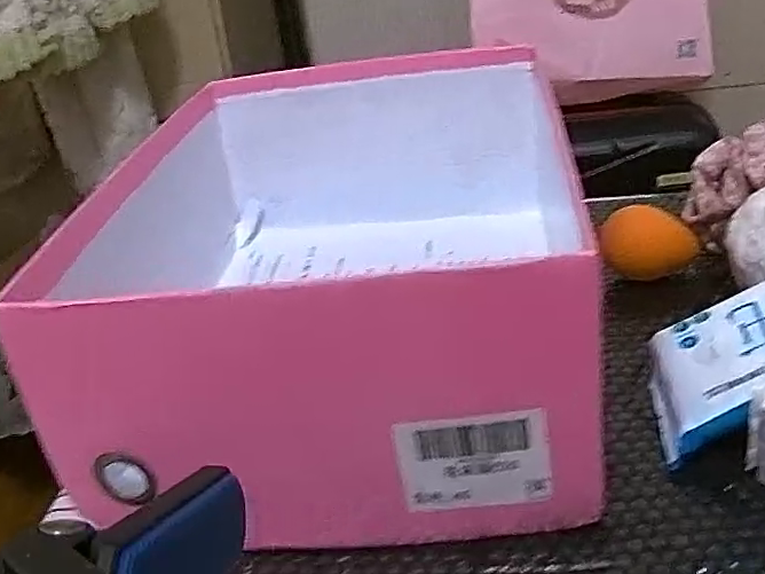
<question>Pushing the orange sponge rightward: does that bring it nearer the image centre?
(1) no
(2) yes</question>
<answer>1</answer>
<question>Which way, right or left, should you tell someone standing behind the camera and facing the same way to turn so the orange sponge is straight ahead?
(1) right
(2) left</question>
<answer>1</answer>
